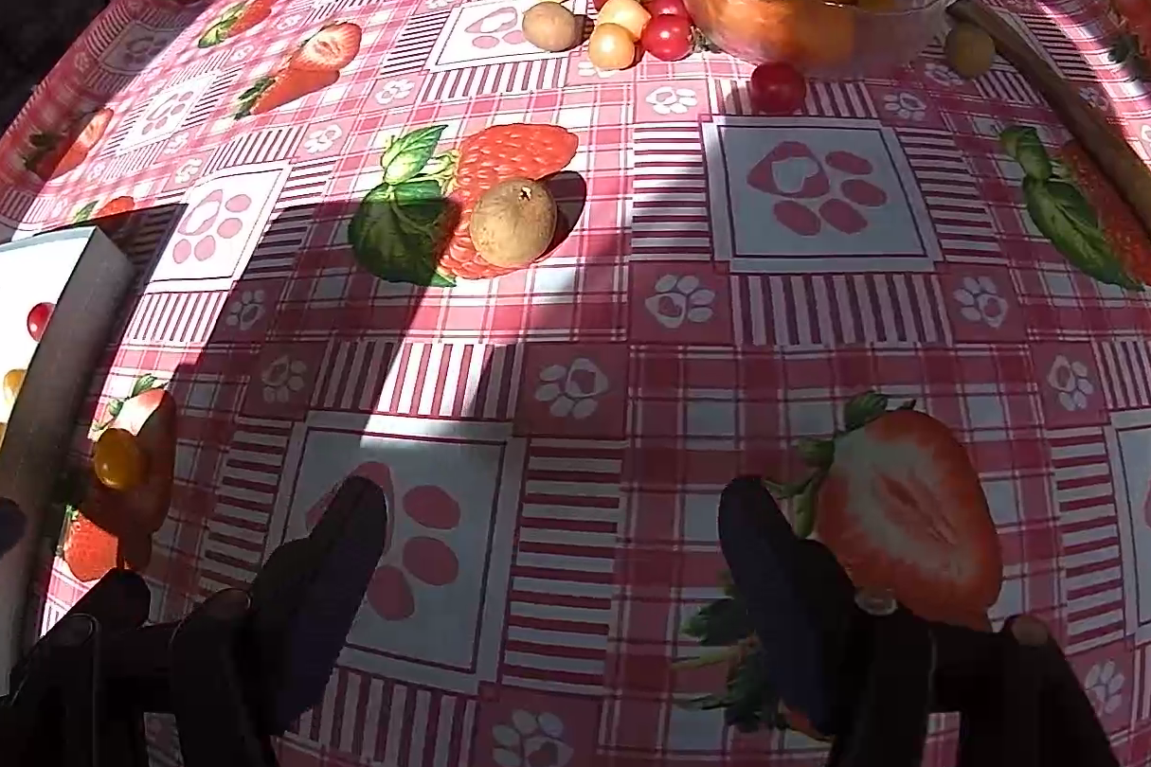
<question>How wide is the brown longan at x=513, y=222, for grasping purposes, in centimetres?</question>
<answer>2.7 cm</answer>
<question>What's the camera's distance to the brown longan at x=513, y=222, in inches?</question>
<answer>6.4 in</answer>
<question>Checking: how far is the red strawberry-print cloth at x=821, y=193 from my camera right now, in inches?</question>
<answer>6.8 in</answer>
